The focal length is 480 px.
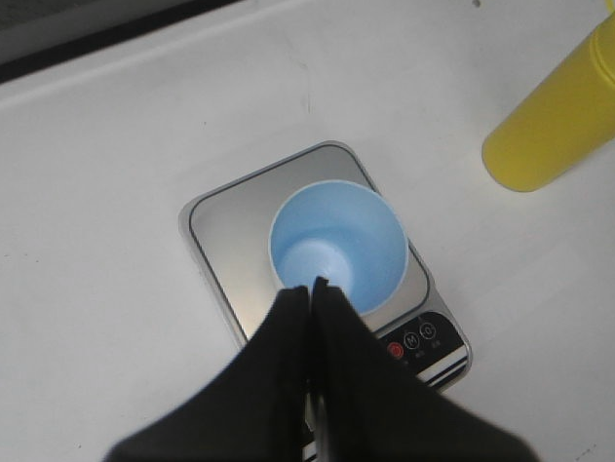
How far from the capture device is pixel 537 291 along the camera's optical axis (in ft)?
1.27

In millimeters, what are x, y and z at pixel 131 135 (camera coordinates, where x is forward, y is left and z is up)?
(378, 140, 75)

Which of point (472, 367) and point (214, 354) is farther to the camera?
point (472, 367)

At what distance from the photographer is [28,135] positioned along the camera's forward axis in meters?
0.37

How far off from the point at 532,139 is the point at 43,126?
1.220 ft

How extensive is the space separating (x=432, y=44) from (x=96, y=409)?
0.41m

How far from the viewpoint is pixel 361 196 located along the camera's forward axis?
0.27m

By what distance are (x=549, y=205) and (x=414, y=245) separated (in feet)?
0.43

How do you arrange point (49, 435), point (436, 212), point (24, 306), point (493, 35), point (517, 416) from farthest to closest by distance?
point (493, 35), point (436, 212), point (517, 416), point (24, 306), point (49, 435)

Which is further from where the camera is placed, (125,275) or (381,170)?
(381,170)

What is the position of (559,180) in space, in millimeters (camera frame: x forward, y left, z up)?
(424, -223, 45)

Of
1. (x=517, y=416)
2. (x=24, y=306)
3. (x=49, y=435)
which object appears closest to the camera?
(x=49, y=435)

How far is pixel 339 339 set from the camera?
94 millimetres

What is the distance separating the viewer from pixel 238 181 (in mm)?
342

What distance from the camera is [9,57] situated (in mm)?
362

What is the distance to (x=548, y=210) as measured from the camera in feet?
1.36

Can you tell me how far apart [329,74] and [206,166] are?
0.461ft

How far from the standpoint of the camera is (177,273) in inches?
13.86

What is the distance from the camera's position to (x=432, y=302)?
0.35m

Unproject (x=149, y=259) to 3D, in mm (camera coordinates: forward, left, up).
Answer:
(352, 115, -21)

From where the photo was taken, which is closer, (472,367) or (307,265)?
(307,265)

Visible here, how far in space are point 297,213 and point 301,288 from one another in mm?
155
